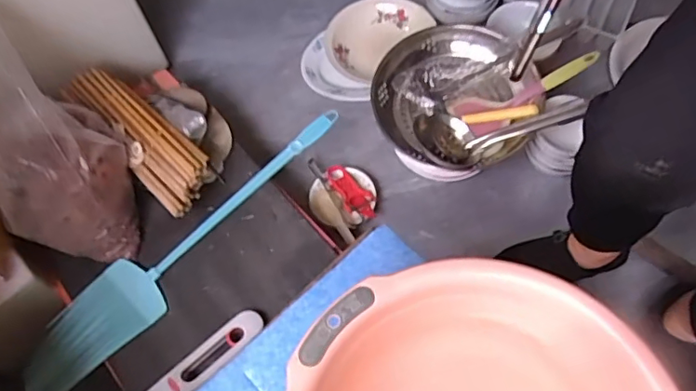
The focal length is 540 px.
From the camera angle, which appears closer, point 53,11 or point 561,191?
point 561,191

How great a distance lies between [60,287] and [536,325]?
68.7 cm

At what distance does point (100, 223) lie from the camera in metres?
0.811

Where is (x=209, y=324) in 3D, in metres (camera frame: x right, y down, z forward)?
(-0.197, 0.184, 0.780)

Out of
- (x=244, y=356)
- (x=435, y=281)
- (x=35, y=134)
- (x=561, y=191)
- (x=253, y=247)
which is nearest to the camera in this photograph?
(x=435, y=281)

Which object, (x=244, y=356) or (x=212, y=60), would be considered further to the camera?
(x=212, y=60)

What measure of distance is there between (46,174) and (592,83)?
1.008 metres

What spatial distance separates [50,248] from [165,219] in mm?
165

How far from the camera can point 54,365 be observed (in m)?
0.783

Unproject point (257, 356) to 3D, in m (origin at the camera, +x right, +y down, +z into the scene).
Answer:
(-0.098, 0.174, 0.591)

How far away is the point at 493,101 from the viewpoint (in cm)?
93.9

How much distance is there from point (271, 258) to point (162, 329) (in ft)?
0.608

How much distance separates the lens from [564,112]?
872 millimetres

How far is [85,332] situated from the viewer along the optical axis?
799 mm

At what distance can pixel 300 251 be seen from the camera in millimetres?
840

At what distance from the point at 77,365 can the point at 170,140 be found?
0.353 m

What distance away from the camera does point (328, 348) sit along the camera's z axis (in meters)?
0.475

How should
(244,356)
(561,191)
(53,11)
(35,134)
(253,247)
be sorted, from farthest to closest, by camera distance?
(53,11)
(561,191)
(253,247)
(35,134)
(244,356)

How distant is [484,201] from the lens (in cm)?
97.6

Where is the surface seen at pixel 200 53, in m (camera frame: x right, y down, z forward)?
(-0.323, -0.311, 1.193)

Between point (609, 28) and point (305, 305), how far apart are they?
879 mm

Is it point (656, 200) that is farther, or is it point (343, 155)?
point (343, 155)

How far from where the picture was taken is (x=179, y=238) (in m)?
0.856
